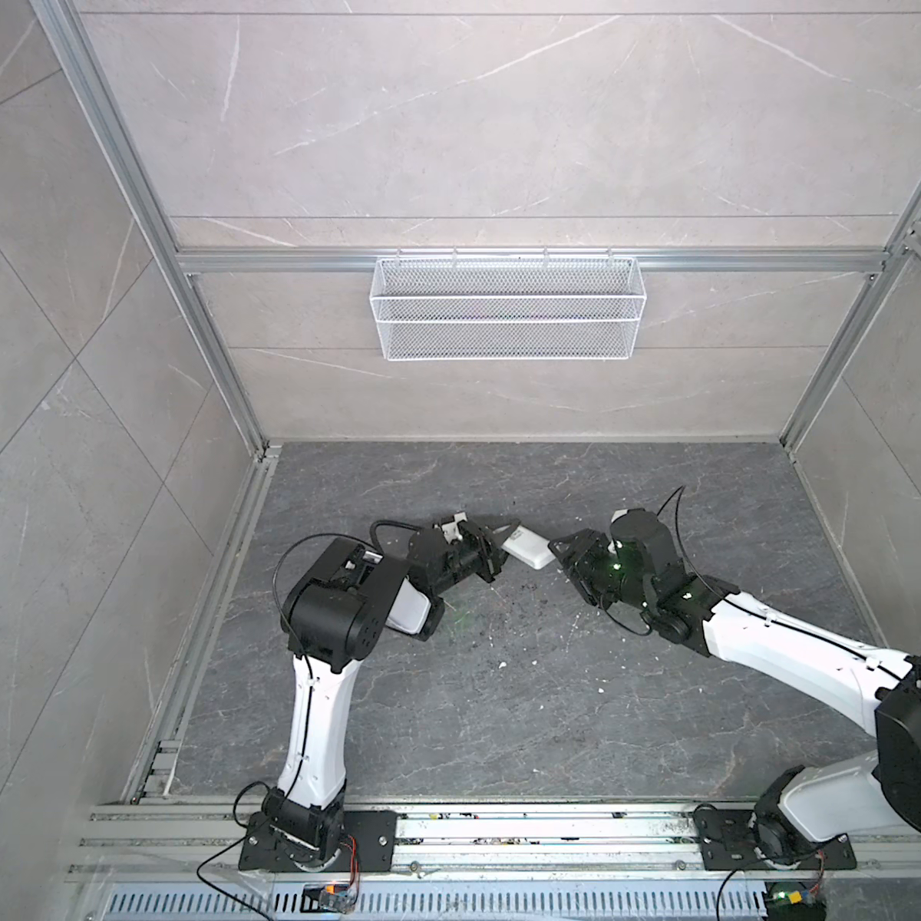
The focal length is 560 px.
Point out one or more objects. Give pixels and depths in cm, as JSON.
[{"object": "white wire mesh basket", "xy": [482, 317], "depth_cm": 95.5}]
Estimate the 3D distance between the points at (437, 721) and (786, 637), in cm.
53.3
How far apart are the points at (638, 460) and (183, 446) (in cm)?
88.8
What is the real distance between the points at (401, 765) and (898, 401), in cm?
100.4
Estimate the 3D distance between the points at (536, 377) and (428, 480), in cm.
30.8
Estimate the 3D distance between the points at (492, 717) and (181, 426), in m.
0.74
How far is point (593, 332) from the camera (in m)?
1.00
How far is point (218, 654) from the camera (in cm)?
92.8
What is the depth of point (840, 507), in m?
1.12
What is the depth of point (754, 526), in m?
1.10
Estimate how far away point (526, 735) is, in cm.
84.2
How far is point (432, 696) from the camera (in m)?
0.88
